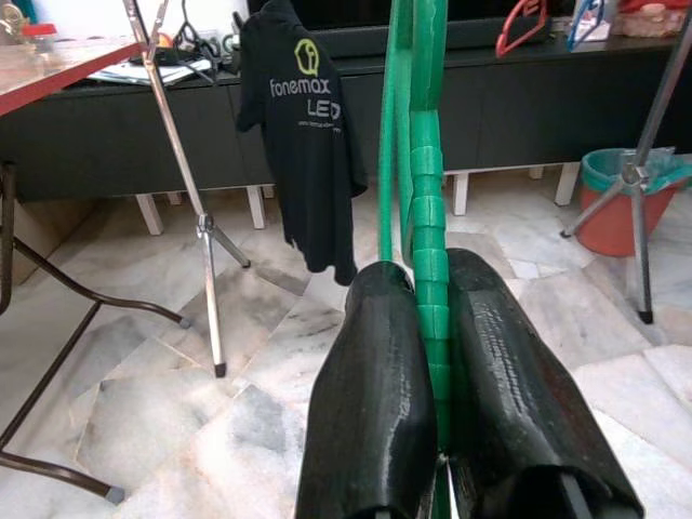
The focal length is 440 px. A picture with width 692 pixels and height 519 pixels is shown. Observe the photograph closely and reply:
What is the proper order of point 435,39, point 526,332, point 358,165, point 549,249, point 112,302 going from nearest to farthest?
1. point 526,332
2. point 435,39
3. point 358,165
4. point 112,302
5. point 549,249

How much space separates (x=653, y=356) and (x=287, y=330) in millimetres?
867

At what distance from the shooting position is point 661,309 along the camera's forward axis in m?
1.110

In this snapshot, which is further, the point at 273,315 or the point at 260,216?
the point at 260,216

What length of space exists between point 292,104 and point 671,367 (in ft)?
3.268

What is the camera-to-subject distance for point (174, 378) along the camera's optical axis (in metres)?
1.034

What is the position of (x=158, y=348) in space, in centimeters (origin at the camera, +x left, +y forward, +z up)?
(48.2, 111.5, -23.7)

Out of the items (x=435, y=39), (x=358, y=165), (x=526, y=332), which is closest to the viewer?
(x=526, y=332)

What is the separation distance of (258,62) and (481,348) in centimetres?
92.8

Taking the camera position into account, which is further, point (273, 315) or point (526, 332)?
point (273, 315)

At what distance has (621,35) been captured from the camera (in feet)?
4.331

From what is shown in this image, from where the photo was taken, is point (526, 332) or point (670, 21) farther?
point (670, 21)

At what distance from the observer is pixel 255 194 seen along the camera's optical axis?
57.12 inches

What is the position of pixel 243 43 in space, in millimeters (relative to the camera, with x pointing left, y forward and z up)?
(207, 876, 427)

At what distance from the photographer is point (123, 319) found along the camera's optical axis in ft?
3.986

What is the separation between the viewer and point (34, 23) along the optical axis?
57.10 inches

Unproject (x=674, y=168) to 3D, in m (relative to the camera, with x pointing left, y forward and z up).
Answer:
(-0.882, 1.174, 0.237)

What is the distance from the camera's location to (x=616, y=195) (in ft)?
3.828

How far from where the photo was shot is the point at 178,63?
124.5 centimetres

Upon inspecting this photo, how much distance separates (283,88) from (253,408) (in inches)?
26.60

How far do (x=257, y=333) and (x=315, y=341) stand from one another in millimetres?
155

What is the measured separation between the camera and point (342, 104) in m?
0.800

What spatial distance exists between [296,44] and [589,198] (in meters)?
0.955
